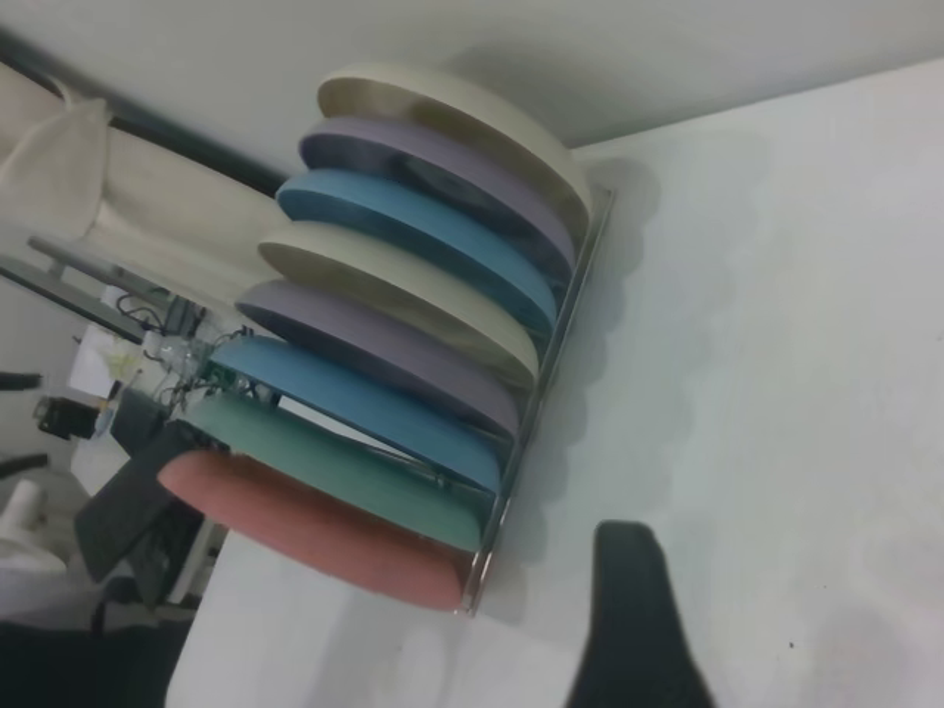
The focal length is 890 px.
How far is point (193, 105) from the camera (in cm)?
86.5
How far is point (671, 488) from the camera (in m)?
0.466
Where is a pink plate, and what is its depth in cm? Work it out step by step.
Pixel: (317, 528)
Edges: (168, 463), (460, 592)
Apparent span = √((460 - 168)² + (592 - 463)²) = 319 px
Actual span ≈ 18.9 cm
Depth = focal length · actual span / apparent span = 890 · 18.9 / 319 = 52.7 cm
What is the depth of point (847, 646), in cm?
35.9
